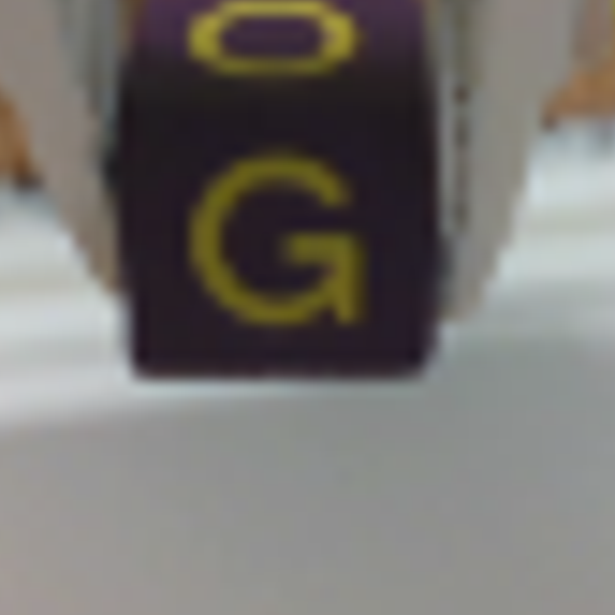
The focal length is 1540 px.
Input: the depth at pixel (314, 314)? A rough figure will do.
Output: About 180 millimetres.
Input: Work out how far pixel (80, 358) is from the camera's viewpoint. A rough figure will do.
Output: About 240 millimetres.
Input: So how far away from us is pixel (197, 226) in this picture? A rough figure will do.
Output: About 172 millimetres.
Input: Say the depth of pixel (153, 168). A rough figure will do.
Output: About 168 millimetres.
Input: Pixel (226, 490) is how far from the camera? A rough figure will do.
Output: About 224 millimetres.
